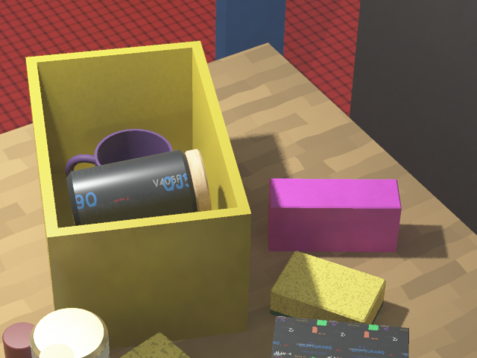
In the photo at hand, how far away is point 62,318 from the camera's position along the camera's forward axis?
1.251 m

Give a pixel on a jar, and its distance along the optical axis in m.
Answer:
[140,188], 1.324 m

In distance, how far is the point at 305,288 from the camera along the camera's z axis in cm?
138.9

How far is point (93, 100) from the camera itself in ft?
4.969

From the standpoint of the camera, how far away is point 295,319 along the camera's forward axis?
4.272 ft

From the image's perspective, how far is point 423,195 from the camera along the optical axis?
5.127 ft

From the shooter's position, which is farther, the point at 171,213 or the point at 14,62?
the point at 14,62

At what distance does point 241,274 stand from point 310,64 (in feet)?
6.502

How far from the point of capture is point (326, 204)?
144.2 cm

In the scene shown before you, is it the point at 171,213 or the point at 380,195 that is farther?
the point at 380,195

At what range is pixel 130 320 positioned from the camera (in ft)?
4.416

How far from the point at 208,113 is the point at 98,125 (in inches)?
7.02

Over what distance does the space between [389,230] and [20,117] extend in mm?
1772

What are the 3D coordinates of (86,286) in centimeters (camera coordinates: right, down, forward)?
(-15.3, 10.8, 130.2)

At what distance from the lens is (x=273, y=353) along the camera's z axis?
49.91 inches

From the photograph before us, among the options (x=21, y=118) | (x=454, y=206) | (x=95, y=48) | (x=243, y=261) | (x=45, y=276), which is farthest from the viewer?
(x=95, y=48)

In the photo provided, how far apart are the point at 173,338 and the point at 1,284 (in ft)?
0.683

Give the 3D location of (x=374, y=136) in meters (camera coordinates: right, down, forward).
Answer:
(0.205, -0.063, 1.961)
